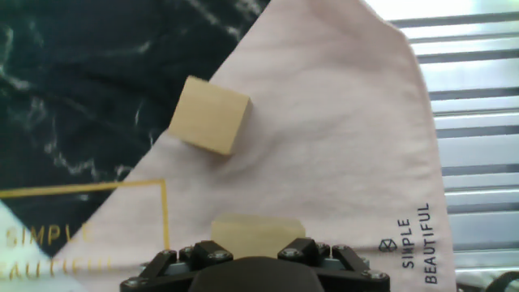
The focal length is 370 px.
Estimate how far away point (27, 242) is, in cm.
39.3
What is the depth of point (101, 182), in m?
0.393
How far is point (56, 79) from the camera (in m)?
0.399
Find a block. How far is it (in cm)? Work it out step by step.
Pixel: (213, 108)
Edge pixels: (177, 105), (242, 128)
Apparent size = √((242 - 177)² + (128 - 105)²) = 69 px
Physical size ≈ 6.3 cm
Distance = focal length × physical size / apparent size = 370 × 6.3 / 69 = 33.8 cm
